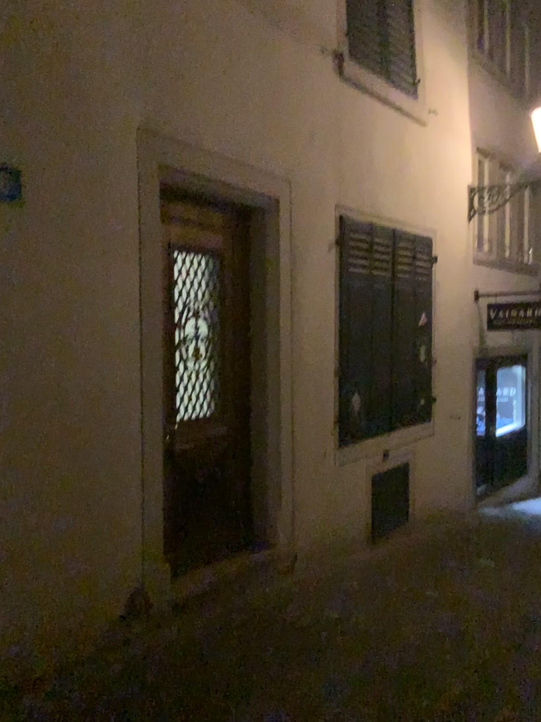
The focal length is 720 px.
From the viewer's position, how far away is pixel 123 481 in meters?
4.10

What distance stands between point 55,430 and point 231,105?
8.12ft

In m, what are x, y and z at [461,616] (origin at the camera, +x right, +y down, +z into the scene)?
(1.18, 1.58, 4.42)

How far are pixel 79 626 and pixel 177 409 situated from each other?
62.3 inches

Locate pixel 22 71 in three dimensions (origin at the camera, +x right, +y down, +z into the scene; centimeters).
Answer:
(-114, -133, 334)

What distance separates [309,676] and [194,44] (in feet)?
12.2

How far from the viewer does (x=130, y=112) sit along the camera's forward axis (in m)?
4.03

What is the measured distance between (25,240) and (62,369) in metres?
0.65

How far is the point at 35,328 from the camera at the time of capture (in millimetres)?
3439

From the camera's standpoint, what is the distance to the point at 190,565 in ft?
15.8

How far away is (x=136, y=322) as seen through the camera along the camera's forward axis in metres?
4.16

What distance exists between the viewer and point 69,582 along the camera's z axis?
12.1ft

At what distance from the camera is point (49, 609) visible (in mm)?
3577

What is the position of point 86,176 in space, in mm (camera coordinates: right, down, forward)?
(-953, -952, 3735)

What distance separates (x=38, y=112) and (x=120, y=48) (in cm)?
76

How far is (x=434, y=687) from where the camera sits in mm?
3737

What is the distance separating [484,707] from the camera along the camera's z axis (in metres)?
3.55

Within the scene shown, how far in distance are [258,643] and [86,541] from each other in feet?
3.83
